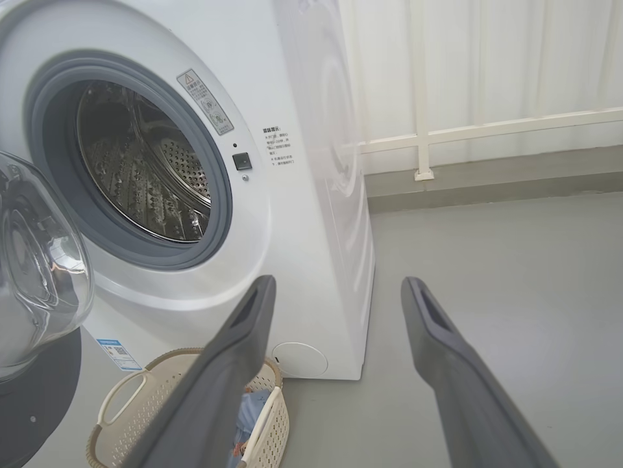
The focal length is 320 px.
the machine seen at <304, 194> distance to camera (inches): 16.2
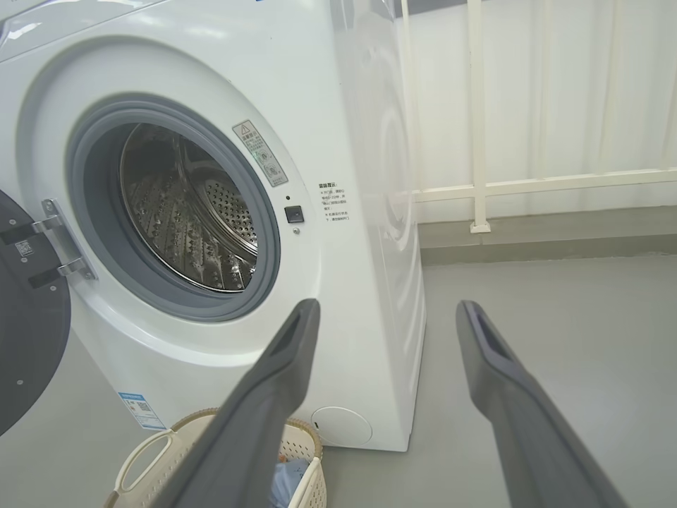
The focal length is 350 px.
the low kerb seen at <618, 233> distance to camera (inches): 37.8
